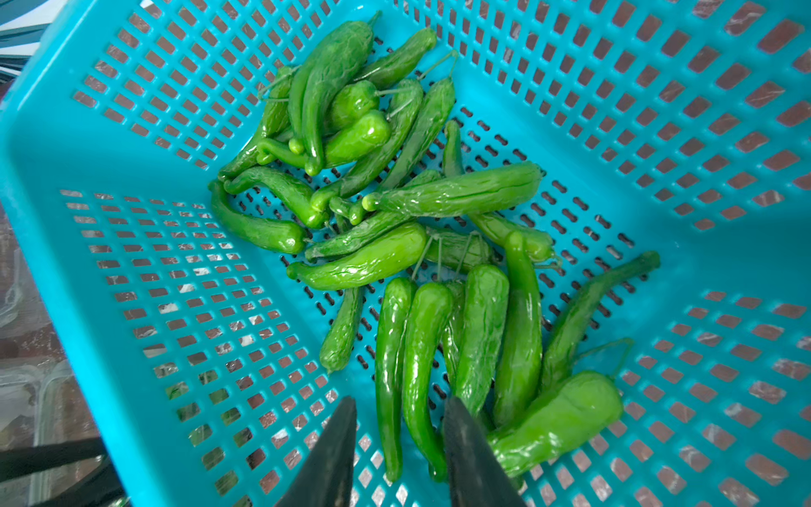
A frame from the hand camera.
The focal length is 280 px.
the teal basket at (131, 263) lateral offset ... Left 15.5 centimeters.
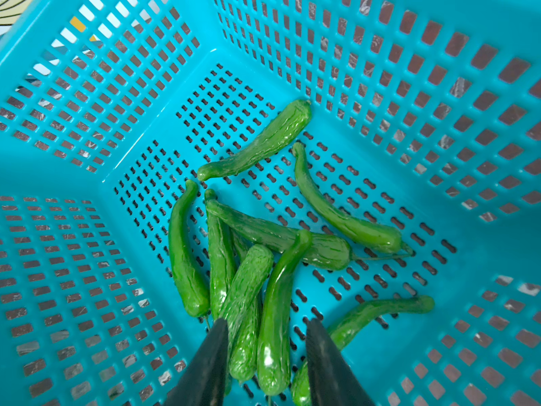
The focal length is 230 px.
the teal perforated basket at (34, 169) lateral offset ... Left 20.5 centimeters.
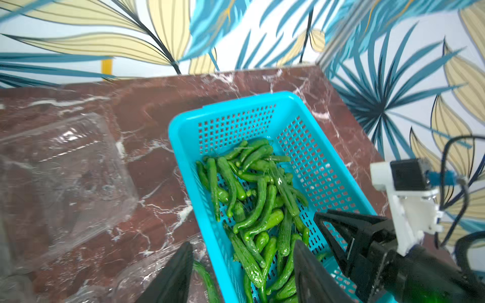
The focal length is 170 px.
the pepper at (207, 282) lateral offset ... Left 5.1 centimeters.
